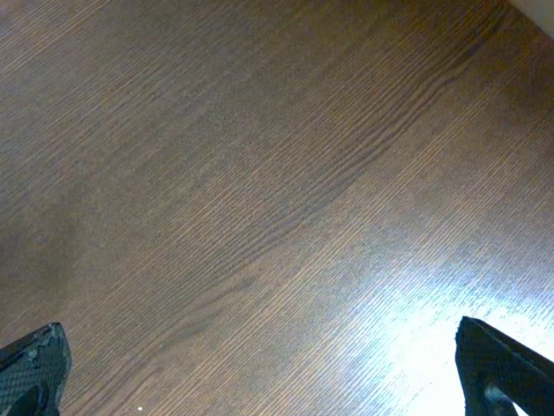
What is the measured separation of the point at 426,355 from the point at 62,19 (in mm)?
429

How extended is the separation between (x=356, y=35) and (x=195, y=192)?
8.44 inches

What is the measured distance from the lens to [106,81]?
12.58 inches

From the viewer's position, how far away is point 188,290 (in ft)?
0.956

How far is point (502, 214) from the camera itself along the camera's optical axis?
0.340 metres

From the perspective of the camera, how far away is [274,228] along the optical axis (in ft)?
1.019

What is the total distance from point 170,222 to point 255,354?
0.406 feet

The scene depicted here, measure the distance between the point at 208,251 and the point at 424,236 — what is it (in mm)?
182

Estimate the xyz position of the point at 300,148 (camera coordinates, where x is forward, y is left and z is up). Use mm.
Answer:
(329, -20, 52)

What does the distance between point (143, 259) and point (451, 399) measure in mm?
265

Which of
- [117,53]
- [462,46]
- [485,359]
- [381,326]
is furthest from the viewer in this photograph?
[462,46]

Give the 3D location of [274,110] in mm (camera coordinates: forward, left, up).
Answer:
(333, 3, 87)

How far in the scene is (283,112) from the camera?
33.4cm

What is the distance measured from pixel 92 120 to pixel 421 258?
11.92 inches

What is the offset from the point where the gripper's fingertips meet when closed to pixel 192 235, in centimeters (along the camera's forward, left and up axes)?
(20.6, 6.2, 1.2)

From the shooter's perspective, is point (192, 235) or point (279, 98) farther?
point (279, 98)

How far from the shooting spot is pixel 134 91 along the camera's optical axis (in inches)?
12.62

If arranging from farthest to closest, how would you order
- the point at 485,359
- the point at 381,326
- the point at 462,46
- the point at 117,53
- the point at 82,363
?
the point at 462,46 → the point at 117,53 → the point at 381,326 → the point at 82,363 → the point at 485,359

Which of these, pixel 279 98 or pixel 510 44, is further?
pixel 510 44

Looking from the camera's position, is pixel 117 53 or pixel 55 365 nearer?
pixel 55 365

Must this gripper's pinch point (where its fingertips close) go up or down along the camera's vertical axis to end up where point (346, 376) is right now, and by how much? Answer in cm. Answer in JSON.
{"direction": "down", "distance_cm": 9.5}

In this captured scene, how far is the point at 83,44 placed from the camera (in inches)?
12.77

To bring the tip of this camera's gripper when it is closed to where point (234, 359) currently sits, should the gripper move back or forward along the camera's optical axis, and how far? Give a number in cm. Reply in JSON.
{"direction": "forward", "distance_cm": 19.1}

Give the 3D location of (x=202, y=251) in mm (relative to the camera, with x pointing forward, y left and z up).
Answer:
(299, 60, -35)

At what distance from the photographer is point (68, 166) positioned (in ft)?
0.982

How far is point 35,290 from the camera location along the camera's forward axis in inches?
10.85

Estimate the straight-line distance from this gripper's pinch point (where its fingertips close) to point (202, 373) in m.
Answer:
0.212
